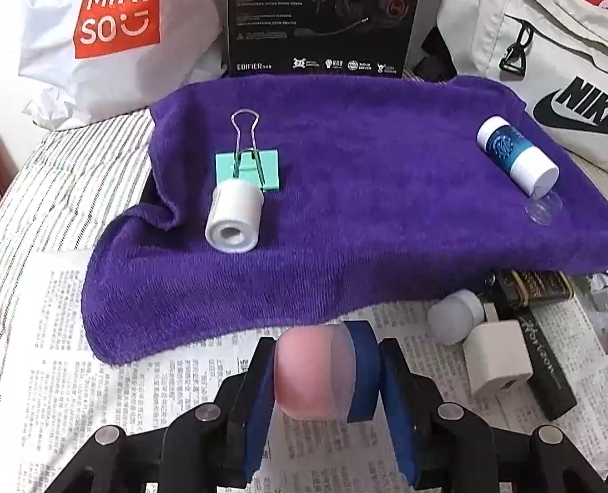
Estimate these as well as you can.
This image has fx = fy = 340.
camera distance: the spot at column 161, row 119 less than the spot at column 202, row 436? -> no
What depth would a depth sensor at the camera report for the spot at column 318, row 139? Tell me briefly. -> It's about 26.5 cm away.
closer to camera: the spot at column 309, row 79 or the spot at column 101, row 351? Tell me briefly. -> Going with the spot at column 101, row 351.
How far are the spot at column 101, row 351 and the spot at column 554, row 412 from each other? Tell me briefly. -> Around 22.9 cm.
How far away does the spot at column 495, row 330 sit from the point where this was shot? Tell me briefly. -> The depth is 13.6 cm.
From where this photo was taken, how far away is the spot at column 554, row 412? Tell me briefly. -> Its depth is about 12.0 cm.
